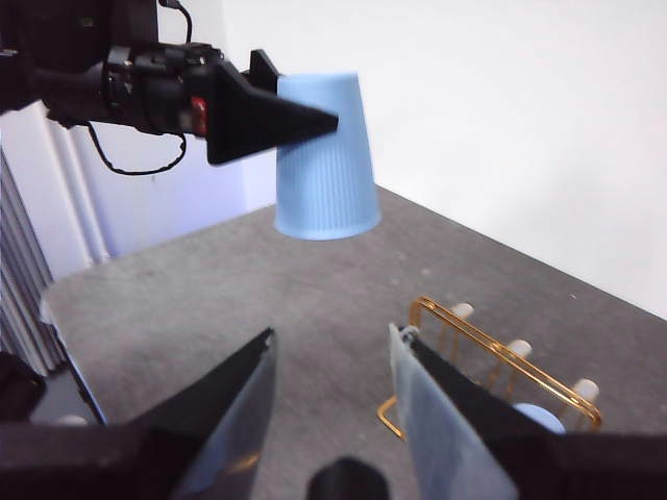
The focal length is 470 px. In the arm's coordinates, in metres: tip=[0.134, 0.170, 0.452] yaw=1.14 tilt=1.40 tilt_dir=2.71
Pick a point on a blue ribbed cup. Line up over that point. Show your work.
Blue ribbed cup: pixel (327, 193)
Where the gripper would land: (336, 487)
Gap right in the image: about -0.009 m
Gap up in the image: about 0.197 m
Image right, in the arm's axes = (cos(yaw), sin(yaw)) = (cos(1.14), sin(1.14)) = (0.418, 0.909)
Image up, in the arm's axes = (-sin(yaw), cos(yaw)) = (-0.909, 0.418)
Move = gap right * image right + gap up * image up = -0.009 * (0.418, 0.909) + 0.197 * (-0.909, 0.418) = (-0.183, 0.074) m
New position = tip + move = (0.134, 0.170) + (-0.183, 0.074) = (-0.049, 0.244) m
Length of the move = sqrt((-0.183)^2 + 0.074^2) = 0.197 m
Lined up to begin with (within 0.02 m)? 0.197 >= 0.02, so no
